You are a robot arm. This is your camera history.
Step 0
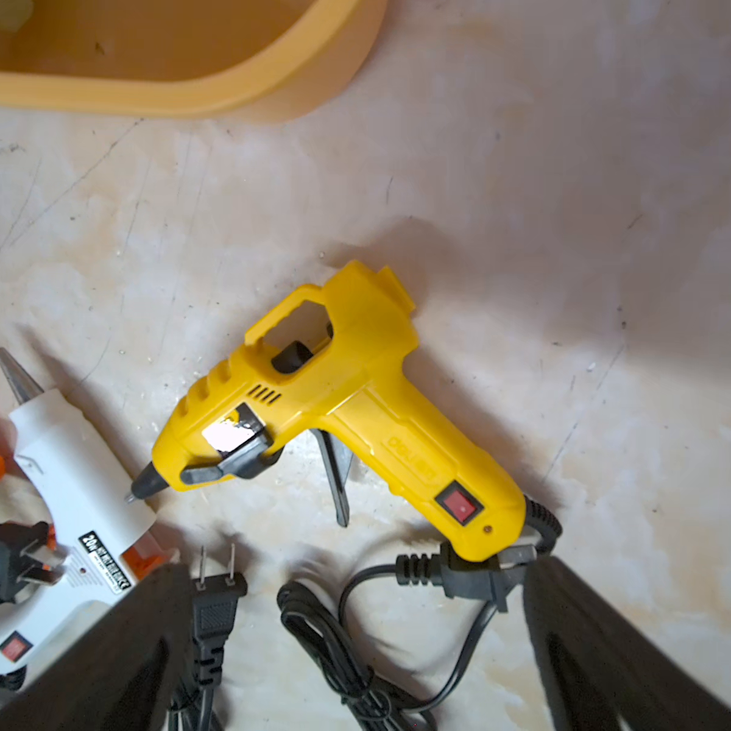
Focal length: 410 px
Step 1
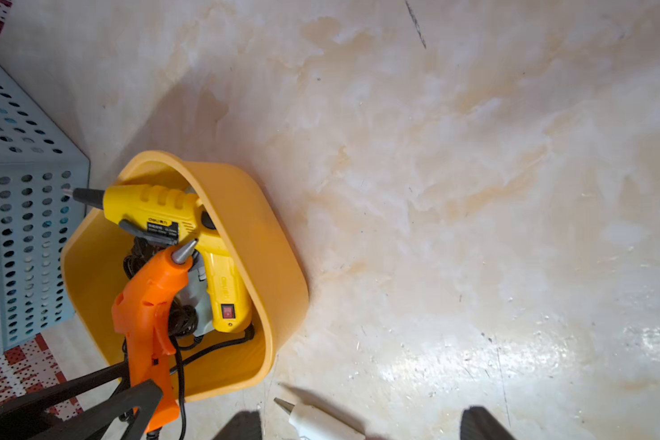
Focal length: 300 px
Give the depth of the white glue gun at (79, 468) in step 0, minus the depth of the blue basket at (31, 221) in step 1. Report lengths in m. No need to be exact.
-0.13 m.
